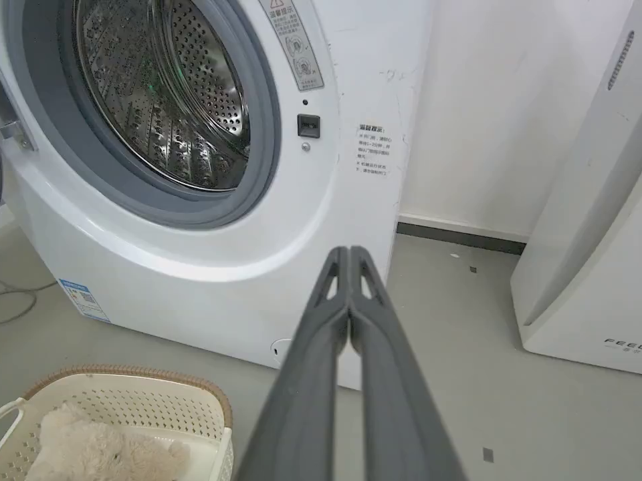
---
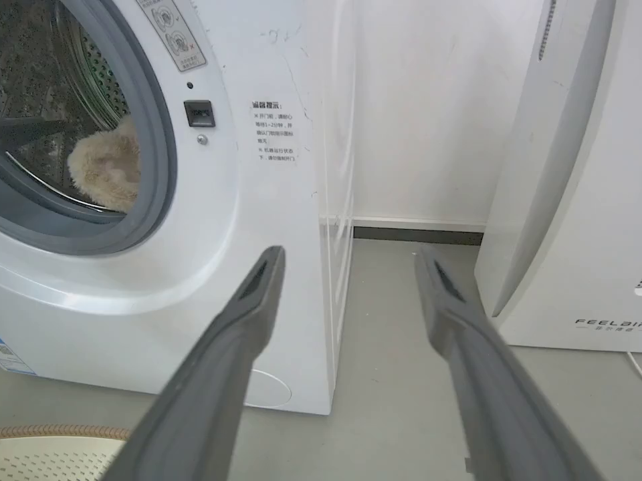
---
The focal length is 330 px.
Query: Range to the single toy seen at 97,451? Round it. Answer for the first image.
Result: 0.37 m or so.
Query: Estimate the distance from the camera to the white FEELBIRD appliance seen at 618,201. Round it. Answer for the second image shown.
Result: It's 0.39 m away.
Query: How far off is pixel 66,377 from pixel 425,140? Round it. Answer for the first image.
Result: 0.81 m
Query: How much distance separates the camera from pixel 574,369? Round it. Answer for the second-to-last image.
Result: It's roughly 0.63 m from the lens.
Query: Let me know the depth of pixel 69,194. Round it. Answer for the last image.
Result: It's roughly 0.48 m from the lens.
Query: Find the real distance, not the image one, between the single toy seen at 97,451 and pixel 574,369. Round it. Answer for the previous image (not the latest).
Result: Just about 0.80 m.
